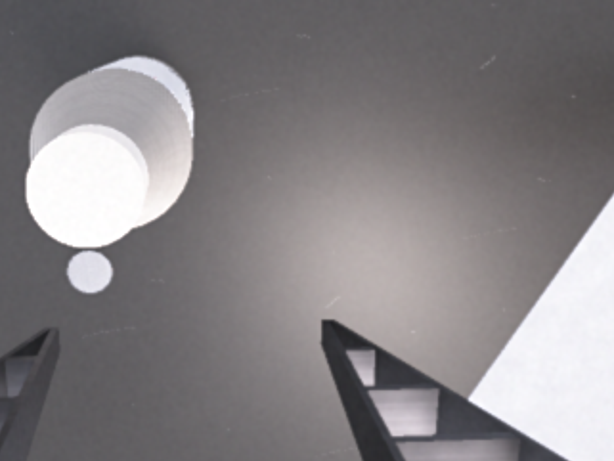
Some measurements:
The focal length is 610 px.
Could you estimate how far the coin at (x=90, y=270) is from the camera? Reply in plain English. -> The range from the camera to the coin at (x=90, y=270) is 31.7 centimetres.
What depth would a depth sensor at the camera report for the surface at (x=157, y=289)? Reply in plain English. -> Along the camera's viewing axis, the surface at (x=157, y=289) is 32.9 centimetres out.
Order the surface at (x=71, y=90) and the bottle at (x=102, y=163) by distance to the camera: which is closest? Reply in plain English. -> Looking at the surface at (x=71, y=90) and the bottle at (x=102, y=163), what sits nearer the lens is the bottle at (x=102, y=163).
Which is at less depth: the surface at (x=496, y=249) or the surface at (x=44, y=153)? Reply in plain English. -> Looking at the surface at (x=496, y=249) and the surface at (x=44, y=153), the camera sits closer to the surface at (x=44, y=153).
